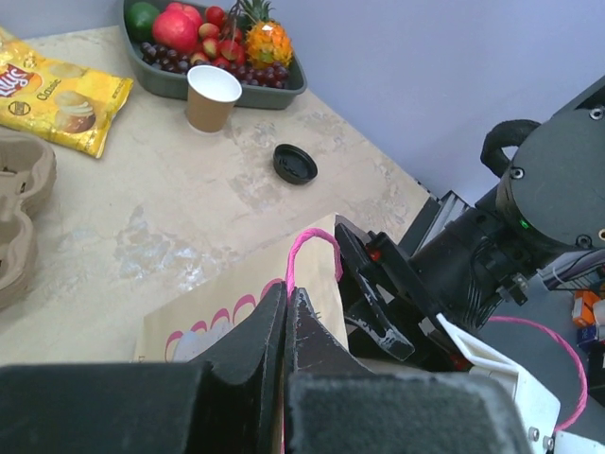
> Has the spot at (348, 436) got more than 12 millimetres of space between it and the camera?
Yes
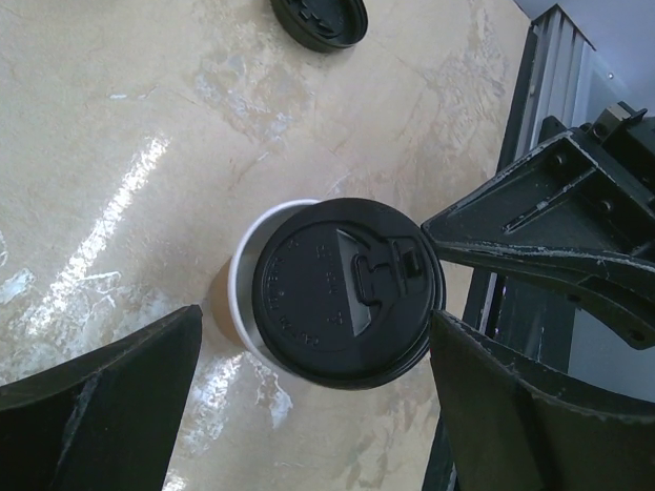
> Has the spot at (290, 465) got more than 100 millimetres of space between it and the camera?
Yes
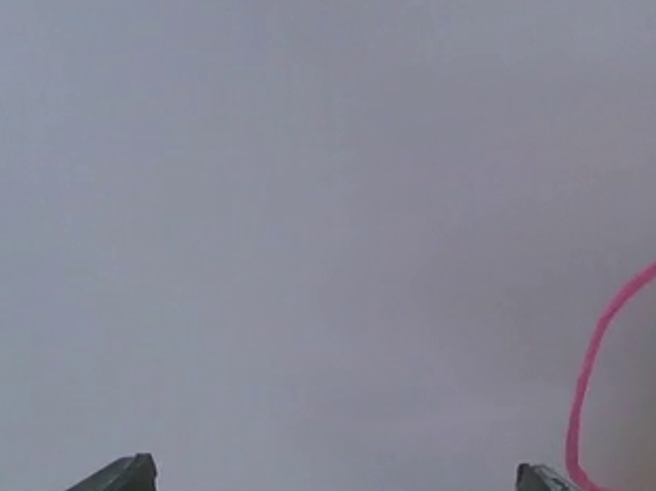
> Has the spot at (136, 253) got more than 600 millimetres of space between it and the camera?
No
